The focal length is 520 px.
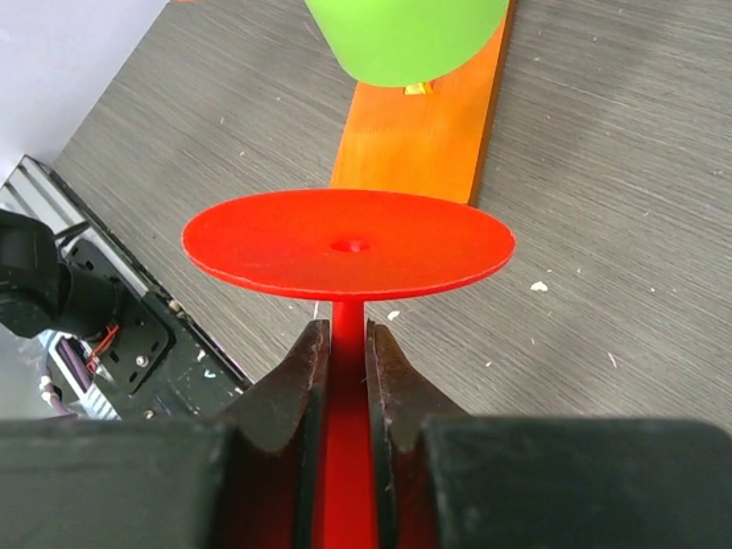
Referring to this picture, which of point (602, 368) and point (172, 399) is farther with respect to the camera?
point (172, 399)

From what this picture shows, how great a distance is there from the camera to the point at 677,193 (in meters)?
0.336

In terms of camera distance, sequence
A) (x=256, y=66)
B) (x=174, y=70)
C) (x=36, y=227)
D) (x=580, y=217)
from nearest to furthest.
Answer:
(x=580, y=217) → (x=36, y=227) → (x=256, y=66) → (x=174, y=70)

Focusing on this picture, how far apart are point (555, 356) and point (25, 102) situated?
0.693 m

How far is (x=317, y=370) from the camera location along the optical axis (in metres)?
0.106

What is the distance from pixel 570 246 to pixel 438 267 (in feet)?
0.902

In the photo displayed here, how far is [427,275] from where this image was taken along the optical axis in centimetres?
10.6

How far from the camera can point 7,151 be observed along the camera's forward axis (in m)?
0.662

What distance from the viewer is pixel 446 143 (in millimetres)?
394

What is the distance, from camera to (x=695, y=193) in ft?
1.088

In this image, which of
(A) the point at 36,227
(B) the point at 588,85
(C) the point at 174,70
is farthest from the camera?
(C) the point at 174,70

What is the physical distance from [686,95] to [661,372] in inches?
7.44

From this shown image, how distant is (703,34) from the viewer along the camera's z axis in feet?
1.178

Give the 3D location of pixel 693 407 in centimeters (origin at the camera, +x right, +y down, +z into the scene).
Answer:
(18.8, 7.6, 29.9)

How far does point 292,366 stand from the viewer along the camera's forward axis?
0.107m

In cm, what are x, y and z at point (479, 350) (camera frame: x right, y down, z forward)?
(7.8, 5.2, 35.8)

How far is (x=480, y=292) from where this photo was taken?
370 millimetres

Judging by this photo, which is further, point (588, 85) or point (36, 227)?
point (36, 227)

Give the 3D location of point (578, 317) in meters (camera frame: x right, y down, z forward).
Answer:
(0.138, 0.028, 0.338)

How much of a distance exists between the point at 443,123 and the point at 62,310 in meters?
0.361

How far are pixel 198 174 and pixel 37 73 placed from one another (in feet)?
0.999

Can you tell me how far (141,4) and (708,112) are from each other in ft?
2.186
